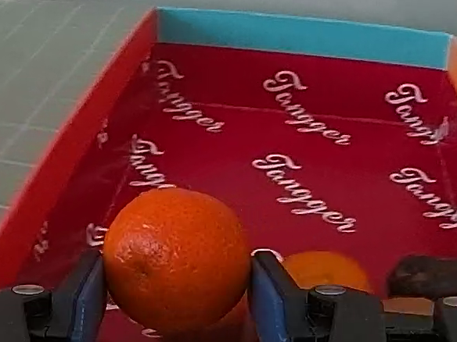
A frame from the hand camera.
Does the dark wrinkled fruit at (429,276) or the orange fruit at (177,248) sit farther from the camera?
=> the dark wrinkled fruit
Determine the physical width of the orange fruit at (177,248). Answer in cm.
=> 3.3 centimetres
